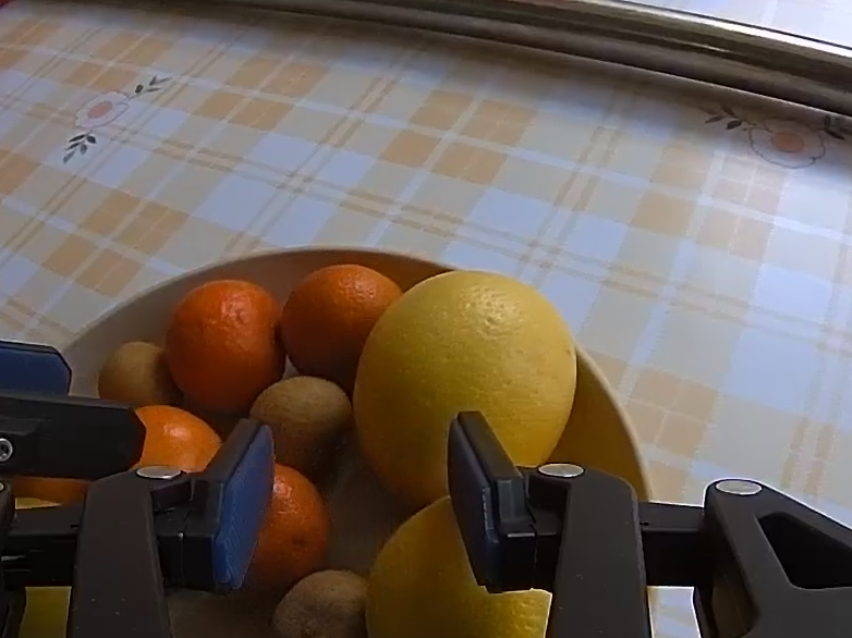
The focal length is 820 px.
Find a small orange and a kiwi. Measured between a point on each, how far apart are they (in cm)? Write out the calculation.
Small orange: at (224, 351), depth ≈ 23.3 cm
Kiwi: at (303, 415), depth ≈ 21.8 cm
Difference in the image plane ≈ 2.8 cm
Depth difference = 23.3 - 21.8 = 1.5 cm
Distance = √(difference in the image plane² + depth difference²) = √(2.8² + 1.5²) = 3.2 cm
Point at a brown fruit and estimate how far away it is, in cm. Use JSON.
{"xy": [134, 376], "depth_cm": 23.8}
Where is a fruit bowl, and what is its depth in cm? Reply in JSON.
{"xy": [213, 626], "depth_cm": 19.8}
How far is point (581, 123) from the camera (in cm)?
32.2
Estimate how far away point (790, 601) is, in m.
0.062
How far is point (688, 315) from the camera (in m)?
0.247
